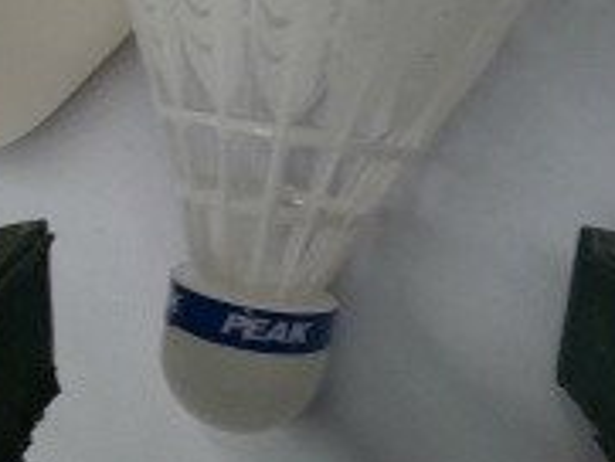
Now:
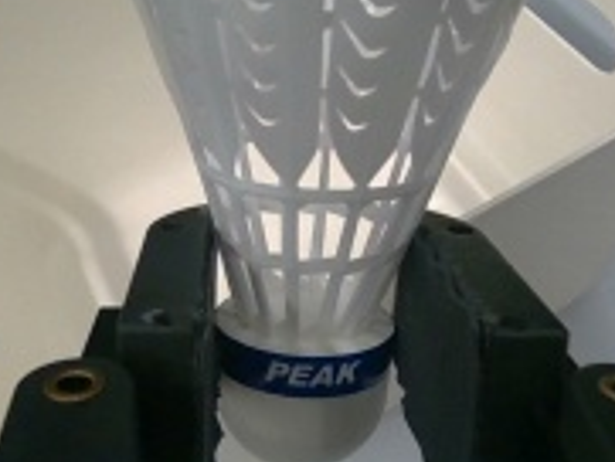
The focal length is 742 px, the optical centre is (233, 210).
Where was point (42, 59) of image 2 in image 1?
out of view
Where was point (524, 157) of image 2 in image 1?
out of view
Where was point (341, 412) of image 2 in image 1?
on the gripper
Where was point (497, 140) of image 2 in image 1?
out of view
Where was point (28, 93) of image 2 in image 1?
out of view
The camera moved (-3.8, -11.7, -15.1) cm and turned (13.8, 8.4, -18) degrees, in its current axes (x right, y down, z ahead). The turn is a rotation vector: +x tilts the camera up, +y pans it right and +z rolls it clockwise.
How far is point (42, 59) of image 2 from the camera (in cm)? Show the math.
Match in image 1: out of view, so can't triangulate
Estimated depth: about 31.2 cm
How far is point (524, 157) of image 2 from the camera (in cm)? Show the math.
Match in image 1: out of view, so can't triangulate
Estimated depth: about 33.4 cm
